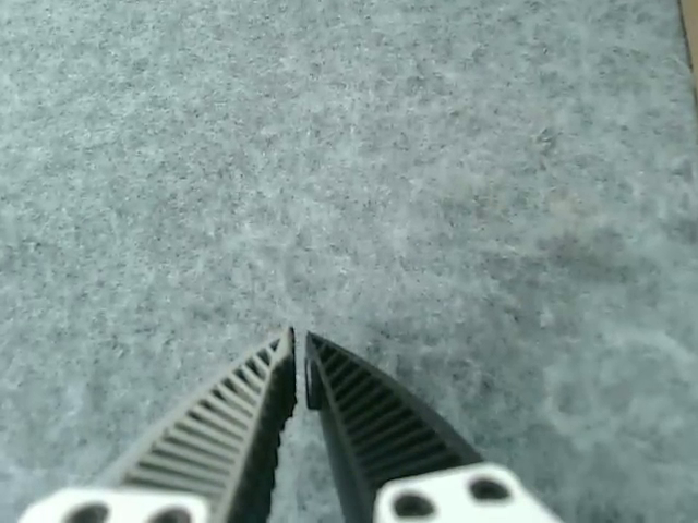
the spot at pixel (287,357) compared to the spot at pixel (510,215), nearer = The spot at pixel (287,357)
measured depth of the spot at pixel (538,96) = 199 mm
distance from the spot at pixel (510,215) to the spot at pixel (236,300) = 103 mm
